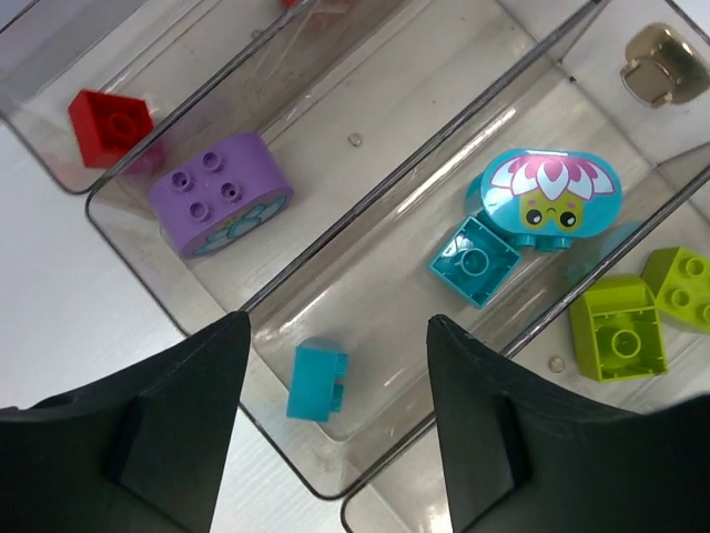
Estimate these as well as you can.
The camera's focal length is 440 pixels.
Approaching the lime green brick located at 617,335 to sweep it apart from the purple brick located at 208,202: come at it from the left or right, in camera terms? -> left
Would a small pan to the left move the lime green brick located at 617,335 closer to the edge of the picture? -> yes
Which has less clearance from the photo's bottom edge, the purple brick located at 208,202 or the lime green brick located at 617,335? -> the lime green brick
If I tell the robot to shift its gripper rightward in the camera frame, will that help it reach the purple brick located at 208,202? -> no
